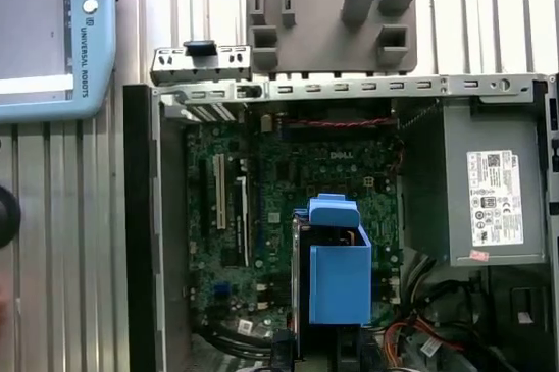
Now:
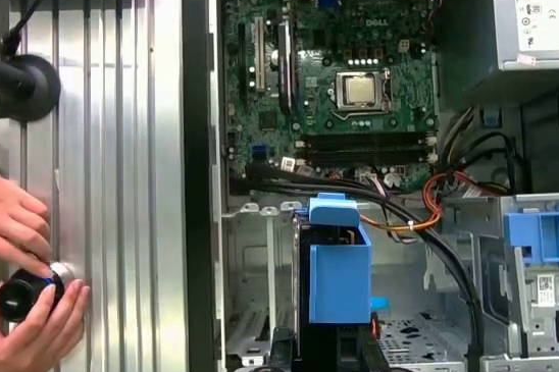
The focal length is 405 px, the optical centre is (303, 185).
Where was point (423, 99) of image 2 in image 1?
[388, 235]
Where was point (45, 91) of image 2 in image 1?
[4, 219]
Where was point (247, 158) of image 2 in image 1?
[209, 295]
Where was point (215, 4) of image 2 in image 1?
[160, 201]
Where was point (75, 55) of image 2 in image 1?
[36, 184]
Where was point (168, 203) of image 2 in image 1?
hidden
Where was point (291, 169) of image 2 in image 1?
[247, 331]
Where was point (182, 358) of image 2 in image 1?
out of view
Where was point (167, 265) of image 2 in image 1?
out of view
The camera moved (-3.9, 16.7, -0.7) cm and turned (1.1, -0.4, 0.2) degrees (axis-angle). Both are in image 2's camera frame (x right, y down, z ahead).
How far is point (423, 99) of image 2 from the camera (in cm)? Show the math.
In image 1: (388, 235)
Lens distortion: small
Corrected for the turn = (388, 235) rotated by (-1.1, 0.4, -0.2) degrees = (391, 243)
Disparity in y = 243 − 99 = 144 px
Pixels from centre = 243 − 185 = 58 px
Depth = (focal length × move down − pixels from centre × move ahead) ÷ disparity = (405 × 16.7 − 58 × (-0.7)) ÷ 144 = (6763.5 − (-40.6)) ÷ 144 = 6804.1 ÷ 144 = 47.3 cm
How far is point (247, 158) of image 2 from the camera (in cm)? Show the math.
In image 1: (209, 295)
Lens distortion: small
Corrected for the turn = (209, 295) rotated by (-1.1, 0.4, -0.2) degrees = (212, 304)
Disparity in y = 304 − 158 = 146 px
Pixels from centre = 304 − 185 = 119 px
Depth = (focal length × move down − pixels from centre × move ahead) ÷ disparity = (405 × 16.7 − 119 × (-0.7)) ÷ 146 = (6763.5 − (-83.3)) ÷ 146 = 6846.8 ÷ 146 = 46.9 cm
